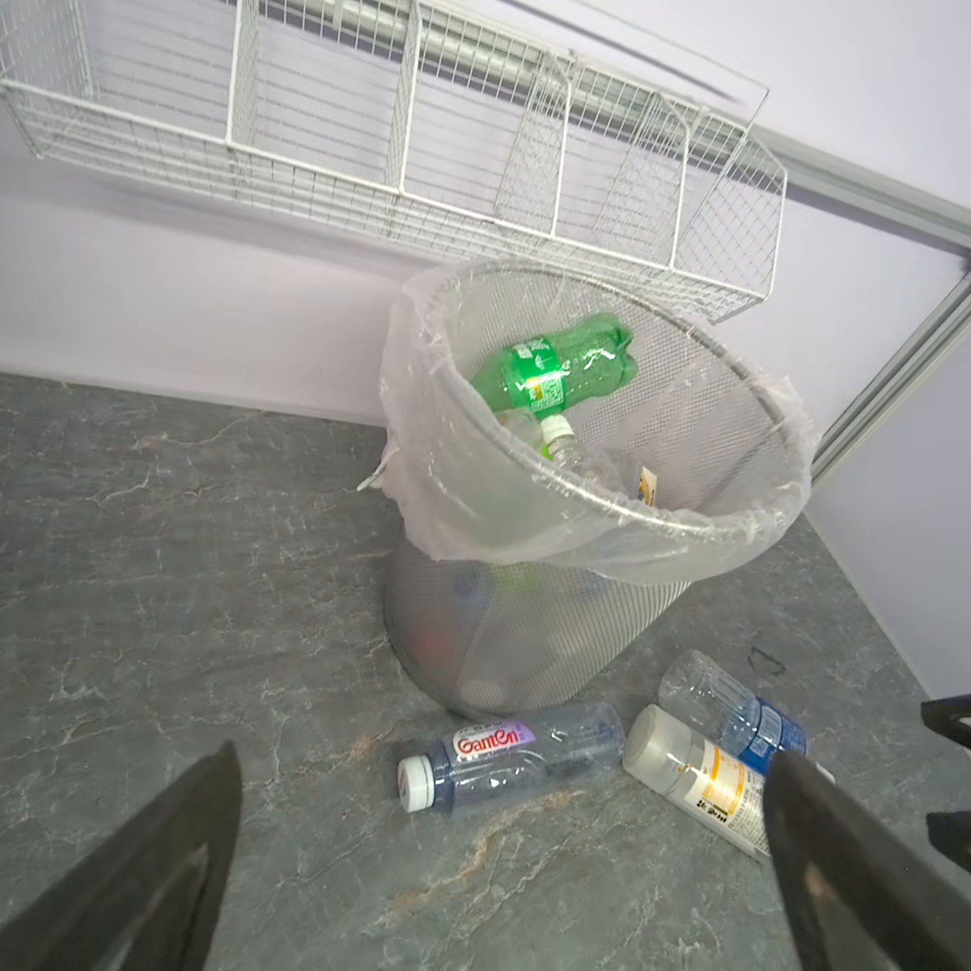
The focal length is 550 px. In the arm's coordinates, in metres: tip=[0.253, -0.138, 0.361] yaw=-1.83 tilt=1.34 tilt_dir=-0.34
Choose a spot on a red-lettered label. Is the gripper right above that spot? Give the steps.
Red-lettered label: pixel (488, 742)
Going straight down, the gripper lands: below the picture
Error right in the picture ≈ 0.101 m
Error up in the picture ≈ 0.149 m
Picture right, in the arm's axes = (cos(yaw), sin(yaw)) = (cos(-1.83), sin(-1.83)) = (-0.256, -0.967)
Picture up, in the arm's axes = (-sin(yaw), cos(yaw)) = (0.967, -0.256)
Move = error right * picture right + error up * picture up = 0.101 * (-0.256, -0.967) + 0.149 * (0.967, -0.256) = (0.118, -0.136) m
Goal = tip + move = (0.253, -0.138) + (0.118, -0.136) = (0.371, -0.274) m
Distance to move = sqrt(0.118^2 + (-0.136)^2) = 0.180 m
Lined up (within 0.02 m)? 0.180 >= 0.02, so no
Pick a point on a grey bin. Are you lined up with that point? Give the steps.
Grey bin: pixel (540, 640)
Going straight down, the gripper lands: below the picture
Error right in the picture ≈ 0.110 m
Error up in the picture ≈ 0.178 m
Picture right, in the arm's axes = (cos(yaw), sin(yaw)) = (cos(-1.83), sin(-1.83)) = (-0.256, -0.967)
Picture up, in the arm's axes = (-sin(yaw), cos(yaw)) = (0.967, -0.256)
Move = error right * picture right + error up * picture up = 0.110 * (-0.256, -0.967) + 0.178 * (0.967, -0.256) = (0.144, -0.152) m
Goal = tip + move = (0.253, -0.138) + (0.144, -0.152) = (0.397, -0.290) m
Distance to move = sqrt(0.144^2 + (-0.152)^2) = 0.209 m
Lined up (within 0.02 m)? 0.209 >= 0.02, so no
